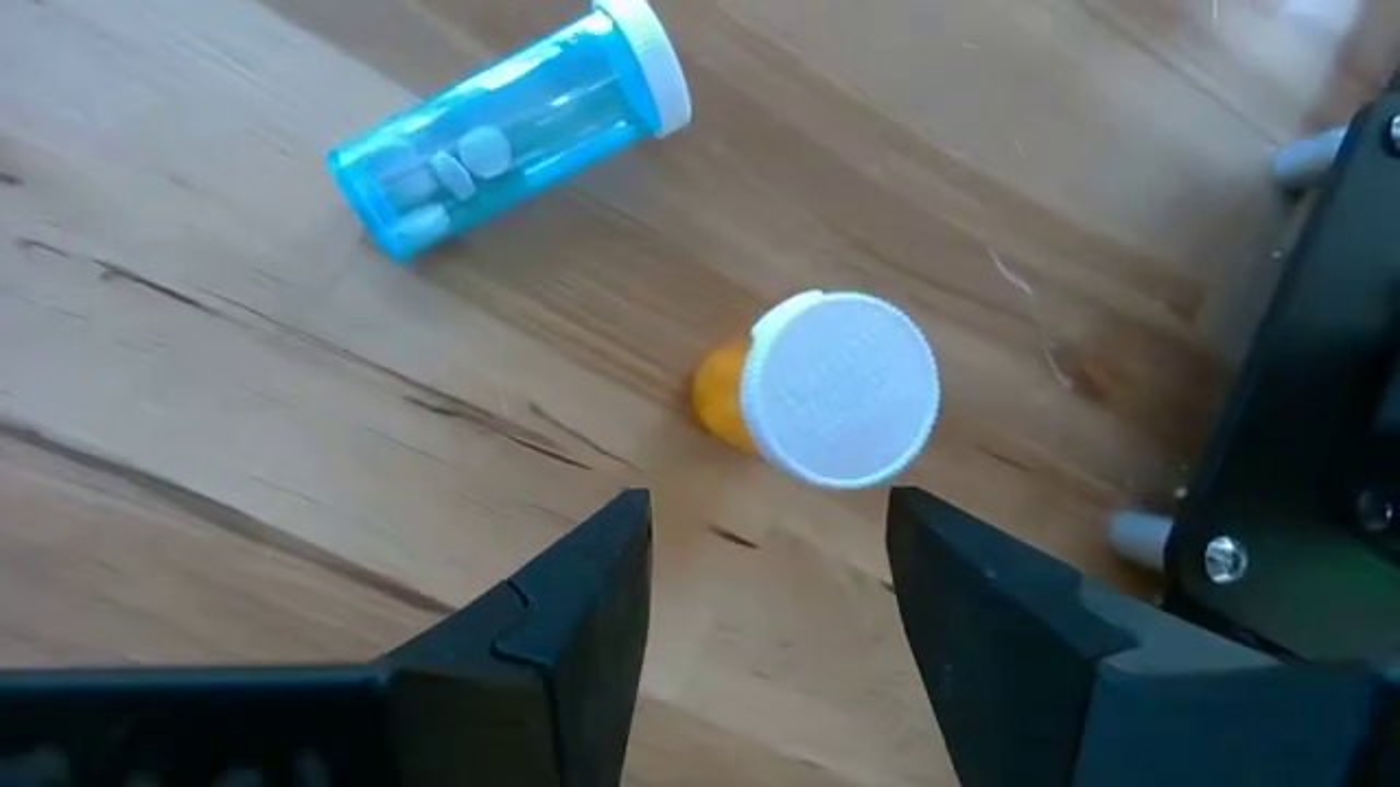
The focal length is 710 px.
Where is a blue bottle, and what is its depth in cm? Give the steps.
Position in the image: (508, 130)
Endpoints: (350, 207), (673, 46)
Size in the image = √((673 - 350)² + (207 - 46)²) = 361 px
True size ≈ 6.4 cm
Depth = focal length × true size / size in the image = 710 × 6.4 / 361 = 12.6 cm
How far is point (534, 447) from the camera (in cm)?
14.6
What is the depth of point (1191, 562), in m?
0.155
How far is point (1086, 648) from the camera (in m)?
0.061
